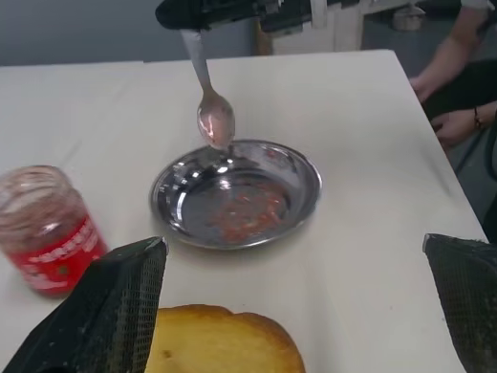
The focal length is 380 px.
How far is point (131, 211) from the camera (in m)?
0.334
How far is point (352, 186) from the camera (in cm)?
33.6
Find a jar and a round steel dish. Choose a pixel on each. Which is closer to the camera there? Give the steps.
Jar: at (32, 212), depth ~ 22.5 cm
Round steel dish: at (239, 198), depth ~ 33.0 cm
Comparison: 22.5 < 33.0
Closer to the camera: jar
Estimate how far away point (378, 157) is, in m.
0.367
